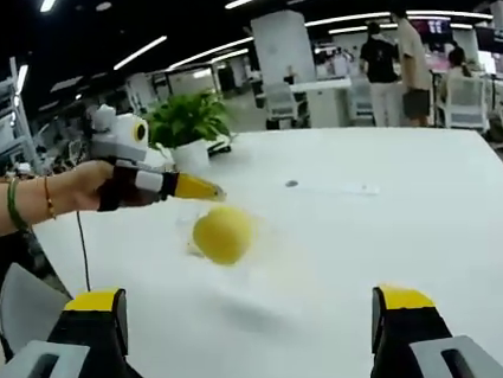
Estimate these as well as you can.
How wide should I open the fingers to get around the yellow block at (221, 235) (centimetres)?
7.5 cm wide.
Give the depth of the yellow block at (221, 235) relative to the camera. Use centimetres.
Estimated at 30.3 cm.
